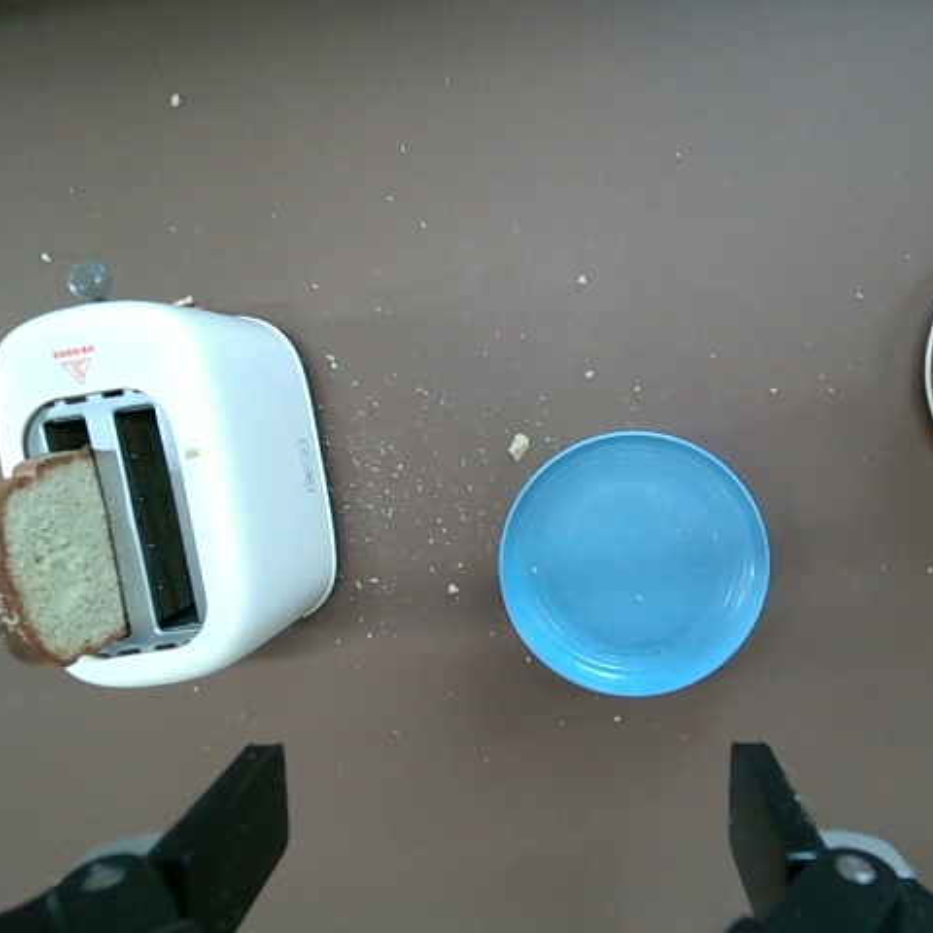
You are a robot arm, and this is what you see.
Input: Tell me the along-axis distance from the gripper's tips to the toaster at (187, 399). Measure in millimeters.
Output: 258 mm
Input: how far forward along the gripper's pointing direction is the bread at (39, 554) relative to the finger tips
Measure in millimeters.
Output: 211 mm
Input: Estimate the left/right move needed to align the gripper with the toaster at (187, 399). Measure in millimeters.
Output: left: 195 mm
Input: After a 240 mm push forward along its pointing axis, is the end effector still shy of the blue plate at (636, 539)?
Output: yes
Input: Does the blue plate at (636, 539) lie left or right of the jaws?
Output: right
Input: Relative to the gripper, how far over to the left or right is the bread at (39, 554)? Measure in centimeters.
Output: left: 25.0 cm
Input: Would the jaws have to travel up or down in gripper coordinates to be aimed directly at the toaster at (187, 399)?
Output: up
